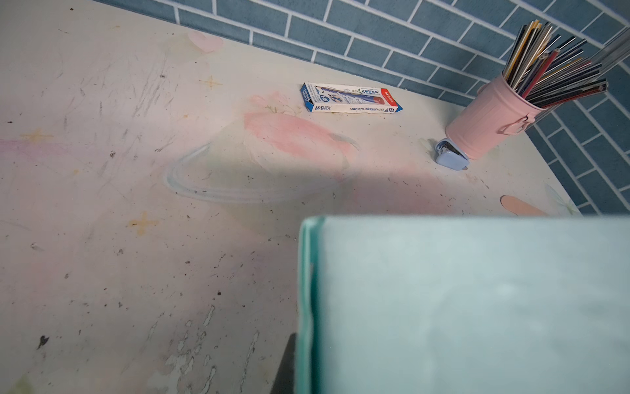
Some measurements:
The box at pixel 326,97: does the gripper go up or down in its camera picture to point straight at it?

Up.

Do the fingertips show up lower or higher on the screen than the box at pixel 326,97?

Lower.

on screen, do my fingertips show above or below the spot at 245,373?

Above.

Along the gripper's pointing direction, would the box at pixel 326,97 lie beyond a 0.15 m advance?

Yes.

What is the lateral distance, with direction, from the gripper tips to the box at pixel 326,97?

0.039 m to the right.

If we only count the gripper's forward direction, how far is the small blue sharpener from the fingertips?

0.332 m.

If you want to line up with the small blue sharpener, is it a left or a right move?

Right.

